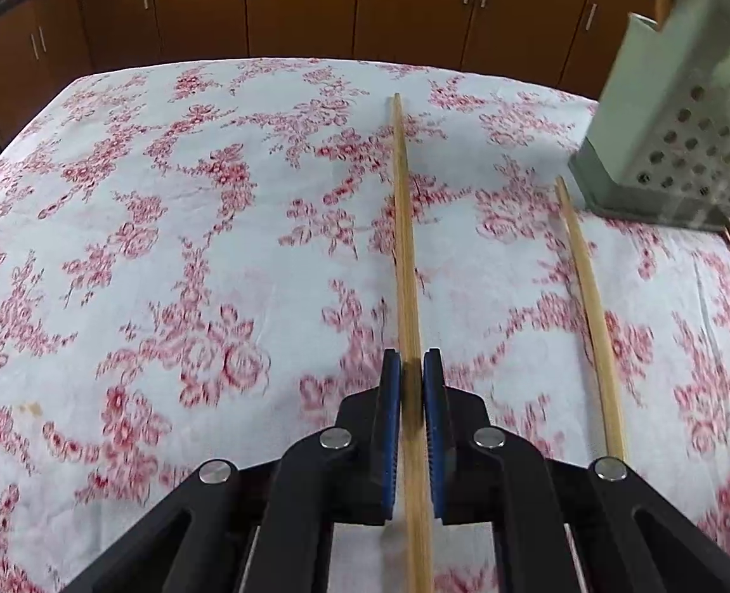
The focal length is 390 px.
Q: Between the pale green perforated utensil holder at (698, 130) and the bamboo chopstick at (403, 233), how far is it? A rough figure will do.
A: Approximately 16 centimeters.
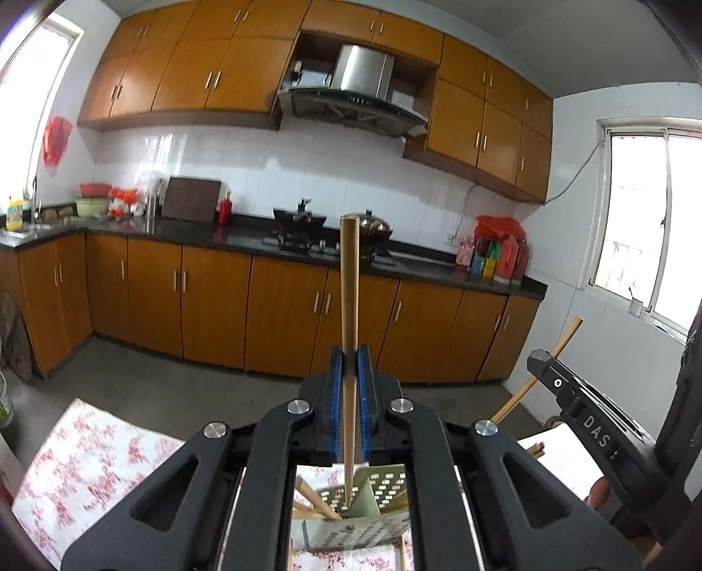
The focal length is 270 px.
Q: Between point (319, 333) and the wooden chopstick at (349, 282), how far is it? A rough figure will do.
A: Approximately 135 centimeters.
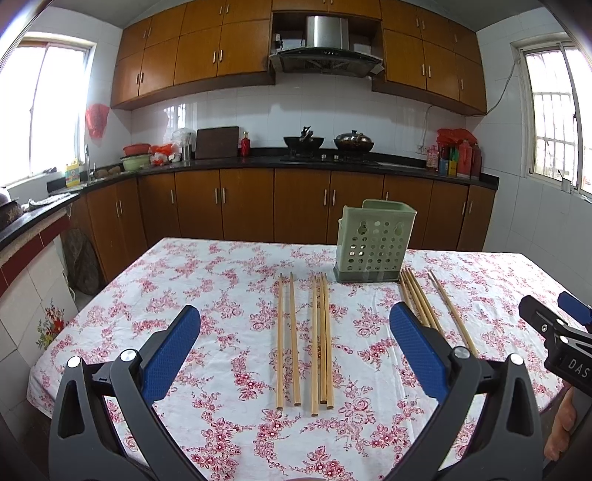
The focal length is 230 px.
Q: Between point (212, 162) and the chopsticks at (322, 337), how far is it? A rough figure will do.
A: Approximately 162 centimeters.
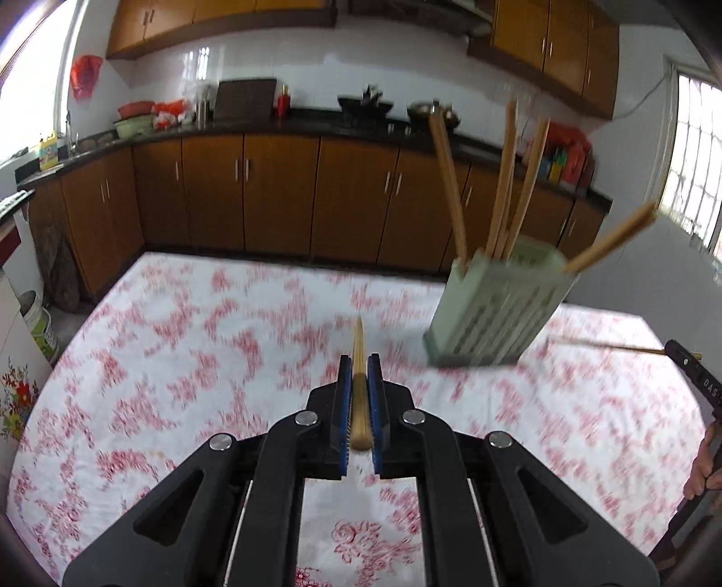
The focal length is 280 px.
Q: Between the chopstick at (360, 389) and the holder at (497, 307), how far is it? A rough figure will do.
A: Approximately 18 centimeters.
